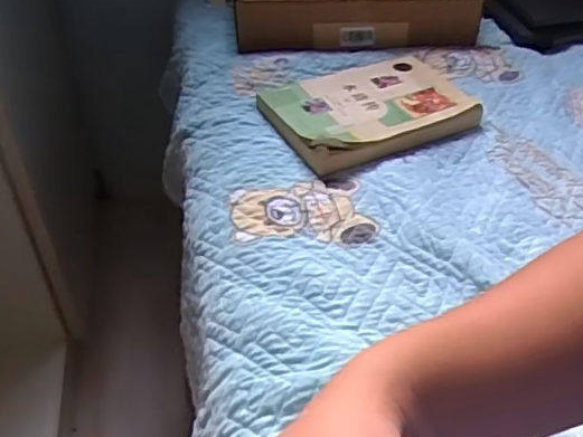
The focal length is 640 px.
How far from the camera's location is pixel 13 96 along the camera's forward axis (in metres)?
1.34

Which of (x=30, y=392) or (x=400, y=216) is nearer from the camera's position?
(x=400, y=216)

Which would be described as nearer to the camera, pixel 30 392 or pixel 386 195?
pixel 386 195

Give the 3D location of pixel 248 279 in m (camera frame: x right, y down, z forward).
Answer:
(-0.038, 0.057, 0.612)

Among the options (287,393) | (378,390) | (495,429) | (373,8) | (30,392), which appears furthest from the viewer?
(30,392)

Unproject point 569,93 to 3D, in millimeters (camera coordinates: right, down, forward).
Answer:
(386, -175, 845)

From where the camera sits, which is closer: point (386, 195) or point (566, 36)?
point (386, 195)

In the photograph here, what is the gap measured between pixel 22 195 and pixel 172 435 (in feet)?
1.47

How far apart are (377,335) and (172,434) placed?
25.58 inches

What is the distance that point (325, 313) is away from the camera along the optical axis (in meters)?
0.57

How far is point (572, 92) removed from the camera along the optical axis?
33.42 inches

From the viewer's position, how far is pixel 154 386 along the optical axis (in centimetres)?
110.6

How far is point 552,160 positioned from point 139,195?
3.350 feet

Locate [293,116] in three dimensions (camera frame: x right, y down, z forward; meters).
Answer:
(0.004, -0.123, 0.776)

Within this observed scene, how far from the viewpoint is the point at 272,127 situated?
2.557 feet

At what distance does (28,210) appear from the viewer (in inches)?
38.05

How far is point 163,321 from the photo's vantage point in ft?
3.73

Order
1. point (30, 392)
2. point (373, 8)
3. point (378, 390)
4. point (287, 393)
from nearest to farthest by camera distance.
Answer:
point (378, 390) < point (287, 393) < point (373, 8) < point (30, 392)

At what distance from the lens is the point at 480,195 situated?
2.275 ft

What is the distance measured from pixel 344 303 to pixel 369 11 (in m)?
0.50

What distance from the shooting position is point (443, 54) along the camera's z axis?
898 millimetres

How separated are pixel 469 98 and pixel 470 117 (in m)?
0.05

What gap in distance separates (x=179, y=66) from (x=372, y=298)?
54.2 centimetres
